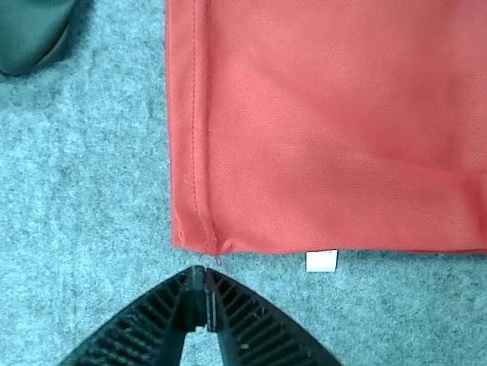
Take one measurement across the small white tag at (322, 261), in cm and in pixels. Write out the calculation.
True size ≈ 1.5 cm
Opposite edges: (305, 261), (336, 261)
Size in pixels = 336 - 305 = 31 px
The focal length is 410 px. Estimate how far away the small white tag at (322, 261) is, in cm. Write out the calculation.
Depth = focal length × true size / size in pixels = 410 × 1.5 / 31 = 19.8 cm
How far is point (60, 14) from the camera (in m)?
0.18
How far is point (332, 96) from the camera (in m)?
0.19
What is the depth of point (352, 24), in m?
0.19
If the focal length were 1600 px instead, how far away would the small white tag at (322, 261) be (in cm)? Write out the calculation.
Depth = focal length × true size / size in pixels = 1600 × 1.5 / 31 = 77.4 cm
